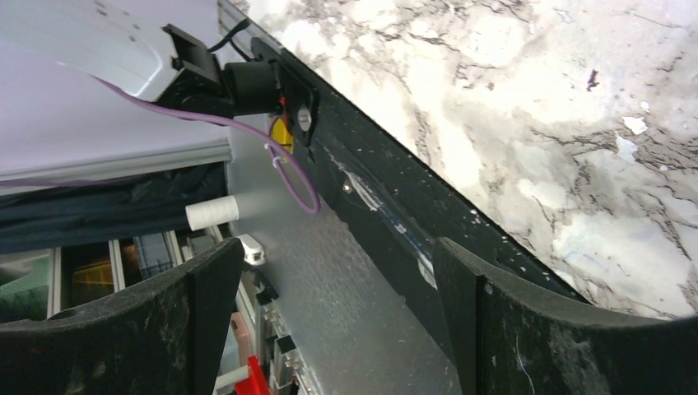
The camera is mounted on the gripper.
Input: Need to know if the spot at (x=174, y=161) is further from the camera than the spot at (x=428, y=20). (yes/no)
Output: yes
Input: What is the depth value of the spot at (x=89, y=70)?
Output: 0.300 m
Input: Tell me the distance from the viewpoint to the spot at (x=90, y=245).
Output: 2.345 m
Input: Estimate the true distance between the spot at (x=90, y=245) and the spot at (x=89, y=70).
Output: 2.574 m
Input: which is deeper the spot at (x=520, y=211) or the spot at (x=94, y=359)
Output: the spot at (x=520, y=211)
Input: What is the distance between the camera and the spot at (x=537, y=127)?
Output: 0.183 m
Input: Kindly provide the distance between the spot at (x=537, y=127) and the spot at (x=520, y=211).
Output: 0.047 m
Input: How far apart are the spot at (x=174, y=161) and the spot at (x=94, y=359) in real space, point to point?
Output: 0.743 m
